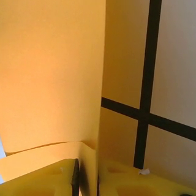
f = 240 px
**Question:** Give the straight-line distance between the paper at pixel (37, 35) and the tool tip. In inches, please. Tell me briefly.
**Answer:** The separation between the fingertips and the paper at pixel (37, 35) measures 2.4 in.

